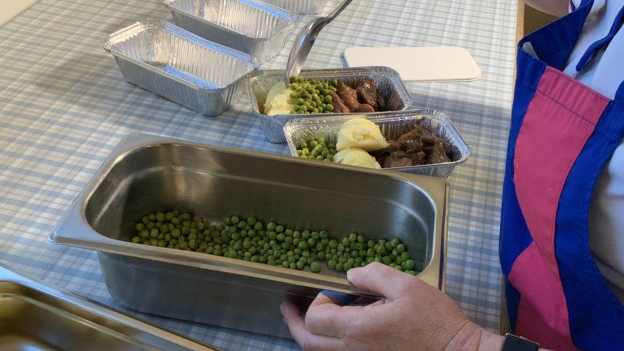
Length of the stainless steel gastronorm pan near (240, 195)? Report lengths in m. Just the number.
0.343
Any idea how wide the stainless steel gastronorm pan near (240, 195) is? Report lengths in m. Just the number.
0.156
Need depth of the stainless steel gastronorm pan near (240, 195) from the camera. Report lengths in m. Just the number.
0.835
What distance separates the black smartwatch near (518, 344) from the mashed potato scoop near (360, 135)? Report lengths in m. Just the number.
0.300
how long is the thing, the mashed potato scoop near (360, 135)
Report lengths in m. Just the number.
0.046
